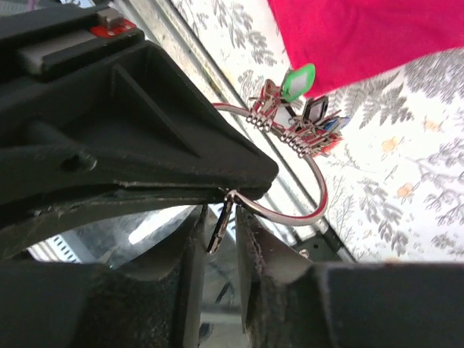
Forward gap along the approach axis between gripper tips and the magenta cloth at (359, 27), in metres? 0.215 metres
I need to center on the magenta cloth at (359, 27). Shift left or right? right
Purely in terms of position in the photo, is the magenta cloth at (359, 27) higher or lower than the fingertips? higher
